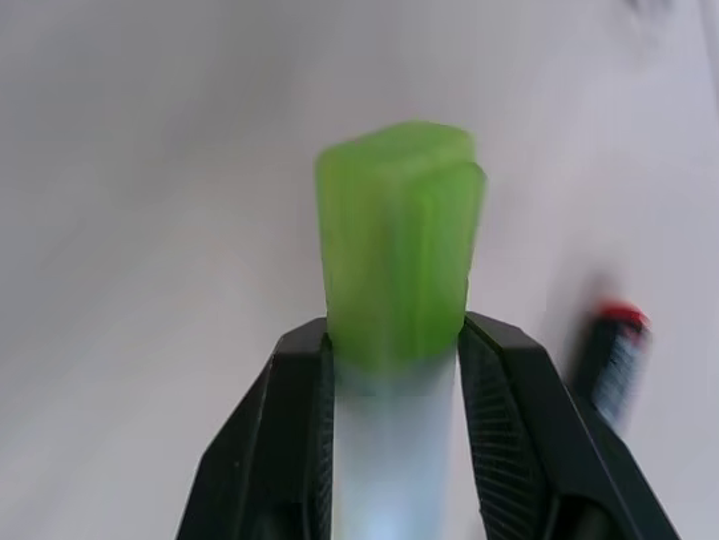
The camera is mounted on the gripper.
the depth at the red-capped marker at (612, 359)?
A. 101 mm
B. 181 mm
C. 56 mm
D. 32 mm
B.

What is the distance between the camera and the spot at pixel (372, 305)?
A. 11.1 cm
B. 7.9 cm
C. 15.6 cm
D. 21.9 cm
B.

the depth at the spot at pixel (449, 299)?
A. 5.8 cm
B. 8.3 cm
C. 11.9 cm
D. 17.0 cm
B.

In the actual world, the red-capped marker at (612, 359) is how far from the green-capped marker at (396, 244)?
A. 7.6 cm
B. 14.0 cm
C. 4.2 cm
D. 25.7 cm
B.

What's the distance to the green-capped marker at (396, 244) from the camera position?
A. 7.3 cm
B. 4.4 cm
A.

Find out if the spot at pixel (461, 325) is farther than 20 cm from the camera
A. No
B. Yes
A.

